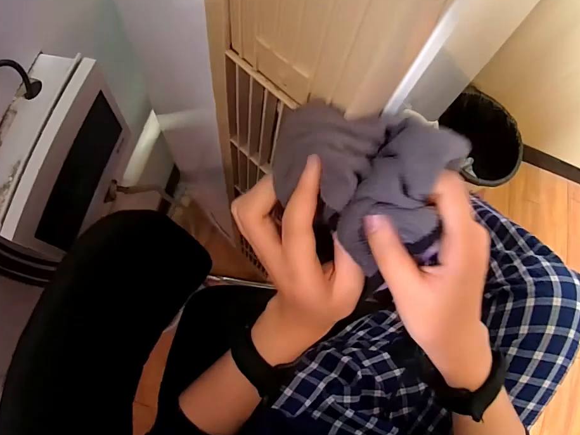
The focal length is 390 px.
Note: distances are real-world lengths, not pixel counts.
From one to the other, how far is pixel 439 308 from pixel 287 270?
89 mm

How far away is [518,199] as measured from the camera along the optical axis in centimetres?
122.4

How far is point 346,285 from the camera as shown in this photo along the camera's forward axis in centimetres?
24.0

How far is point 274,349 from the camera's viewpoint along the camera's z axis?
0.964ft

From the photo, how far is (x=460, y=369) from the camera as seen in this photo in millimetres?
228

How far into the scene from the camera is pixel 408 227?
7.45 inches

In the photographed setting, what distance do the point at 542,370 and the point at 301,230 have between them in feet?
1.02

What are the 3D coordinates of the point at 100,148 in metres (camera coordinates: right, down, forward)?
(-0.232, -0.081, 0.436)

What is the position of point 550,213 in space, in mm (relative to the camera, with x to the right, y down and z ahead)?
(947, -2, 1205)

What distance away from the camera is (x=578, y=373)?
104.3 cm

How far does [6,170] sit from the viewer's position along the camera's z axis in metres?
0.30

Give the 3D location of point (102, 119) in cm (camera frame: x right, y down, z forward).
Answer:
(-22.0, -11.1, 41.1)

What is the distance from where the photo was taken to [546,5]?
615mm

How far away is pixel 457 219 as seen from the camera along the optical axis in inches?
7.34
